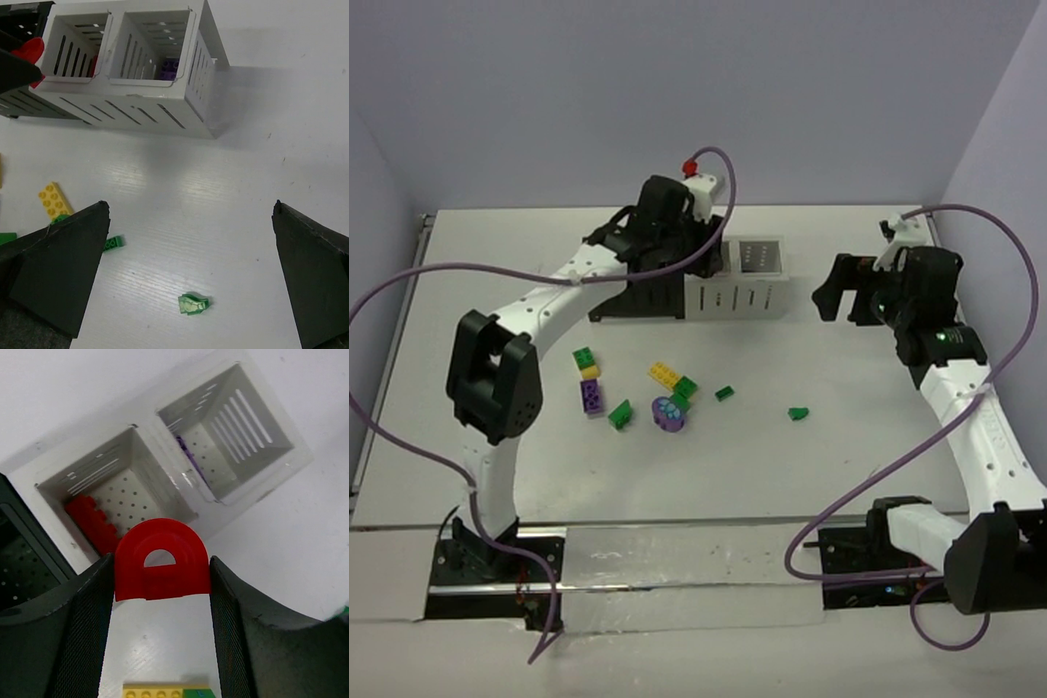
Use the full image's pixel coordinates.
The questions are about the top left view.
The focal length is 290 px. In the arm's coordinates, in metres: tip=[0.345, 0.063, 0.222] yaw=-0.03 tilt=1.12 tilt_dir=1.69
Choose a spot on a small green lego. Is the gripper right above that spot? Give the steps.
Small green lego: at (195, 304)
Spot straight below the gripper: (247, 224)
Error right in the picture ≈ -0.061 m
Error up in the picture ≈ -0.092 m
Picture right, in the arm's axes = (cos(yaw), sin(yaw)) = (cos(-0.03), sin(-0.03)) = (1.000, -0.030)
Picture up, in the arm's axes = (-sin(yaw), cos(yaw)) = (0.030, 1.000)
Move = error right × picture right + error up × picture up = -0.061 × (1.000, -0.030) + (-0.092) × (0.030, 1.000) = (-0.064, -0.090) m
Target = tip + move = (0.345, 0.063) + (-0.064, -0.090) = (0.281, -0.027) m
Length of the move = √((-0.064)² + (-0.090)²) = 0.110 m
Lined up (within 0.02 m)? 0.110 ≥ 0.02, so no
